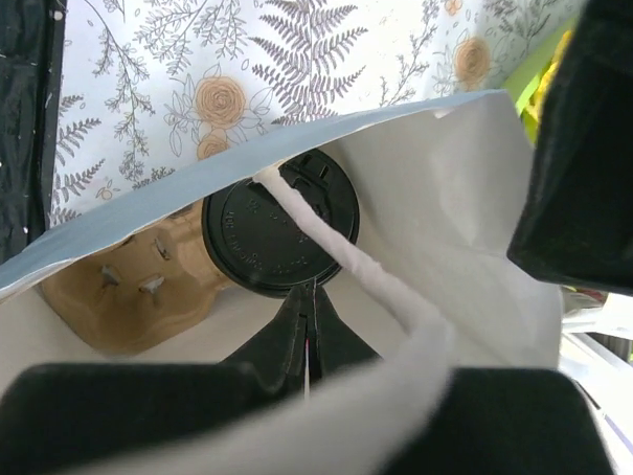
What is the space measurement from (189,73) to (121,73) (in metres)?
0.049

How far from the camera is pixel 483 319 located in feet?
0.524

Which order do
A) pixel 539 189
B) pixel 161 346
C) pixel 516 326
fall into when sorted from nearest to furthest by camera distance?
pixel 539 189 < pixel 516 326 < pixel 161 346

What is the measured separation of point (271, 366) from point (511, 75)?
1.360 feet

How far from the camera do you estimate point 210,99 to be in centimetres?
32.7

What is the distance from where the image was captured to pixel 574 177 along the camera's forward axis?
3.53 inches

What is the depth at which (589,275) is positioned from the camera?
0.099 m

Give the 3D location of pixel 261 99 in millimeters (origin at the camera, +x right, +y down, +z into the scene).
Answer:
(-46, -114, 339)

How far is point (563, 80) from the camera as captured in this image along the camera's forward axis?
6.7cm

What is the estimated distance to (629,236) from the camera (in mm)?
87

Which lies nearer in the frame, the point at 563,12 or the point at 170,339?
the point at 170,339

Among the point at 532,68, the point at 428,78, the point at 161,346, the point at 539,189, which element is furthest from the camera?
the point at 428,78

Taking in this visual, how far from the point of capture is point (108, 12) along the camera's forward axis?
29.2 cm

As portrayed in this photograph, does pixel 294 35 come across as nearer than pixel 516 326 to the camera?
No

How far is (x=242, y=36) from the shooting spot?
323mm

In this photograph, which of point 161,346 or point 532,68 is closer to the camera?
point 161,346

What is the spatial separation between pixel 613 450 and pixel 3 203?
1.603ft

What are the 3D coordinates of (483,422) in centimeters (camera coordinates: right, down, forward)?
(1.3, 1.4, 3.1)

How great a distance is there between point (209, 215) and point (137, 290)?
16.0 centimetres

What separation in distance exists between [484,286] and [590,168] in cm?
7.4

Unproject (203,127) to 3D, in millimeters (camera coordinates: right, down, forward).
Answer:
(-91, -89, 331)

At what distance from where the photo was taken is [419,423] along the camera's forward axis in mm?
31

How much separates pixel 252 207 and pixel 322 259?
0.048 meters
